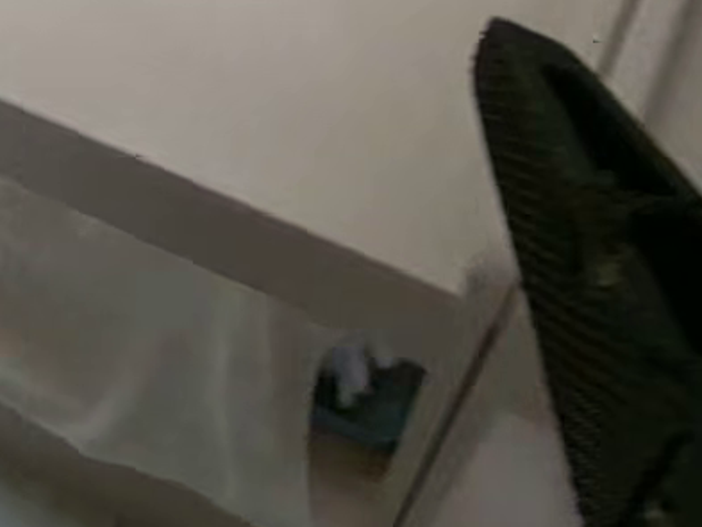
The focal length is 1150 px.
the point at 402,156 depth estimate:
43 centimeters
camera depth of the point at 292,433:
84 centimeters
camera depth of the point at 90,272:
82 centimeters
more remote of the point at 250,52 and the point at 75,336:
the point at 75,336
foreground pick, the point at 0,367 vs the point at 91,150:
the point at 91,150
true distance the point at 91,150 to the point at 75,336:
45 centimeters
